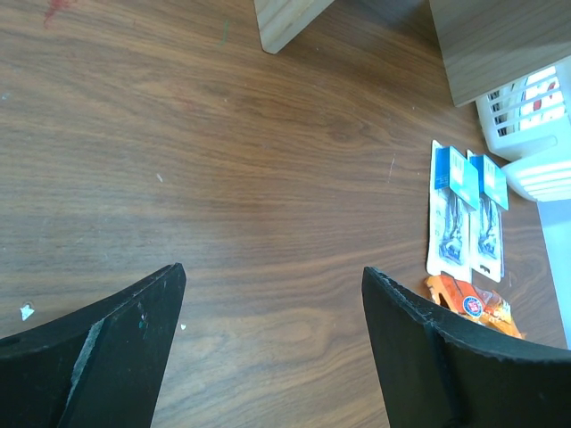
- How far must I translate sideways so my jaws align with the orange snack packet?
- Maybe 245 mm right.
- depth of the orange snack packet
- About 421 mm.
